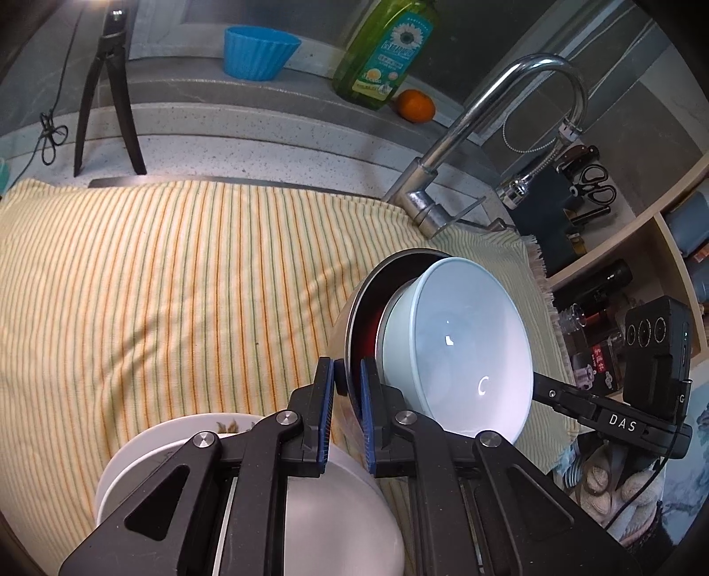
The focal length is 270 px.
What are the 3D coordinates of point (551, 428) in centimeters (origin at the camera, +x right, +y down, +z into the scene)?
(33.5, 22.4, 31.8)

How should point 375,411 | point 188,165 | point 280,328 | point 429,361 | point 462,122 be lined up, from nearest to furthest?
point 375,411 → point 429,361 → point 280,328 → point 462,122 → point 188,165

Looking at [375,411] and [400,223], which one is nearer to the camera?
[375,411]

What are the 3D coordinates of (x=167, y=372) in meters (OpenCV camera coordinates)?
(-0.124, 0.053, 0.149)

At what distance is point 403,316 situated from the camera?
0.114m

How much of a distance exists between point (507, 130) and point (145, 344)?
0.766 metres

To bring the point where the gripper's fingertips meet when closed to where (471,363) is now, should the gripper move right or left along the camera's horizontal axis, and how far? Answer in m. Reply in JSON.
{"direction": "right", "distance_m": 0.075}

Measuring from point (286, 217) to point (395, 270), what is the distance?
0.153m

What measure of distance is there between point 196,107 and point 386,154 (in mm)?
321

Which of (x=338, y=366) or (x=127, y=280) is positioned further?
(x=127, y=280)

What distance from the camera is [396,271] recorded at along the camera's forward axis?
15.0 centimetres

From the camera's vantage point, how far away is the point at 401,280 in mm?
155

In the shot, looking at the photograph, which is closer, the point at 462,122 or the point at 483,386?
the point at 483,386

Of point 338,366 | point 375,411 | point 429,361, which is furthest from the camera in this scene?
point 429,361

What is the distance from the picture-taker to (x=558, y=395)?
5.16 inches

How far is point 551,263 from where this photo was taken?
47.4 cm

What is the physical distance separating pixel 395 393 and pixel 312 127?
388mm

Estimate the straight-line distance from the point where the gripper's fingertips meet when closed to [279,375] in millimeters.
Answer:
80

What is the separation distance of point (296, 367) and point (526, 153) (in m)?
0.648

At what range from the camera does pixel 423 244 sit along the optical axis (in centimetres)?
33.5

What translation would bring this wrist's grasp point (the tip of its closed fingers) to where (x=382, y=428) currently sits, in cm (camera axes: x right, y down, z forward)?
(1.0, 0.6, -5.6)

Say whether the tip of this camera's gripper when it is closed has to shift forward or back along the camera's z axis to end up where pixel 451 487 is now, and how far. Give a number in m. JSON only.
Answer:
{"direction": "back", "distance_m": 0.082}

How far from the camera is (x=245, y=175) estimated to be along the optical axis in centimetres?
30.3

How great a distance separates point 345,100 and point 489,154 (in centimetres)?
42.1

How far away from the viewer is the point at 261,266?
22.1 cm

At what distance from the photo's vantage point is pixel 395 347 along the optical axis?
112mm

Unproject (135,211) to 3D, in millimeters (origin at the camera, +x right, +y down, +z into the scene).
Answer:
(-197, -76, 184)
